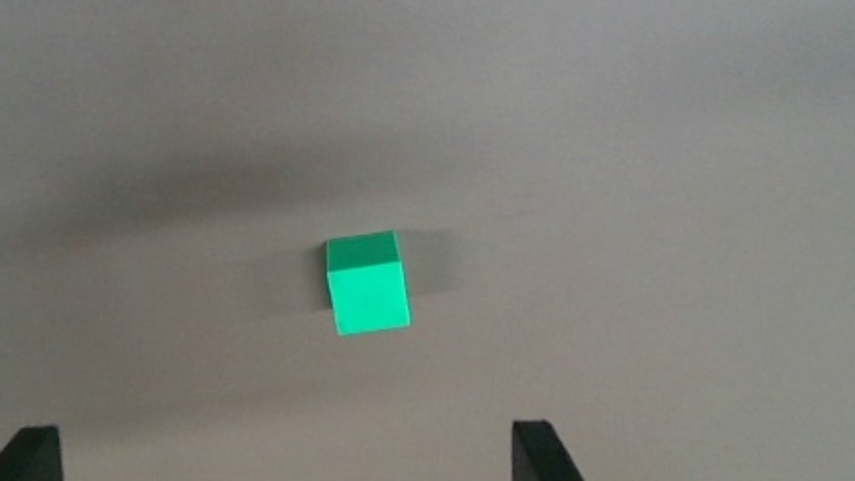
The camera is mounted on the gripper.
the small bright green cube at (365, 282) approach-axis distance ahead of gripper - 196 millimetres
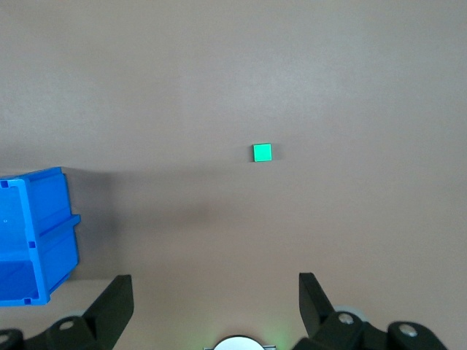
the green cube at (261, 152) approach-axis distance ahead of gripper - 440 millimetres
